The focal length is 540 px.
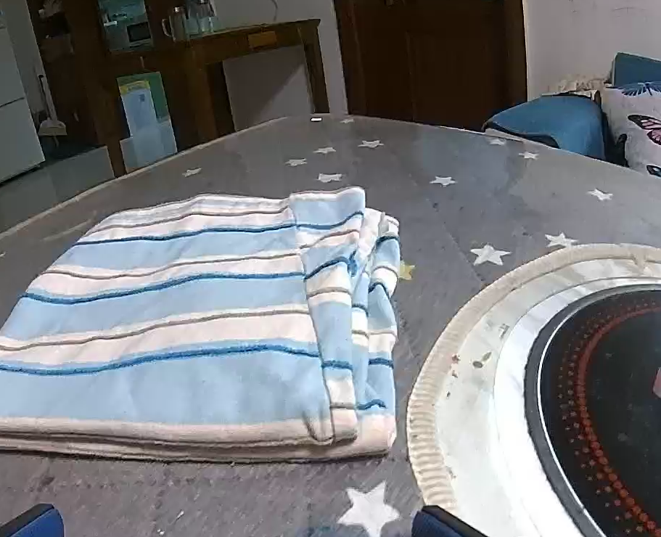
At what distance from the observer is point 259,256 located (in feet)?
0.946

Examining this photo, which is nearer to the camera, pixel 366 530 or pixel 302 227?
pixel 366 530

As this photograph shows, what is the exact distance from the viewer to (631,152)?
4.166ft

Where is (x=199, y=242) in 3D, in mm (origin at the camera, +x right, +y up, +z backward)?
(-77, 17, -314)

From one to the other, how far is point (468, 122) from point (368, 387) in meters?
2.294

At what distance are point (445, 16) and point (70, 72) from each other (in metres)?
3.331

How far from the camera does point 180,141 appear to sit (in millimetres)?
3459

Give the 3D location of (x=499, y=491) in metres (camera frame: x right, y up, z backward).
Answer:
(0.063, -0.076, -0.175)

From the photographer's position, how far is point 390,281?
29.5 cm

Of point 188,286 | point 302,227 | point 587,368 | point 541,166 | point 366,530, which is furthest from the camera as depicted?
point 541,166

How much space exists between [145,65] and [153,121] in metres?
2.433

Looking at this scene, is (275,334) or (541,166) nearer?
(275,334)

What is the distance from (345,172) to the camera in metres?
0.489

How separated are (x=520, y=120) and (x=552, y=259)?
102.9cm

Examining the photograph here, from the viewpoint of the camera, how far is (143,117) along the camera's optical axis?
14.114 feet

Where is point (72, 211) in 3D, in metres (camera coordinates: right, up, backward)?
(-0.248, 0.064, -0.488)

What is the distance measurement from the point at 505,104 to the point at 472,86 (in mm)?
168

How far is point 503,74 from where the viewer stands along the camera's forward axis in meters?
2.096

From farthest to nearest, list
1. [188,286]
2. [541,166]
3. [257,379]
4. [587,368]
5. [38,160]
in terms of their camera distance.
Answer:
1. [38,160]
2. [541,166]
3. [188,286]
4. [587,368]
5. [257,379]

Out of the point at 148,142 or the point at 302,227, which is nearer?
the point at 302,227

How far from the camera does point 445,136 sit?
59.3 centimetres

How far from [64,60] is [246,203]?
15.297 ft

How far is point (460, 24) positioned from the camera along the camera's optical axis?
6.978 feet
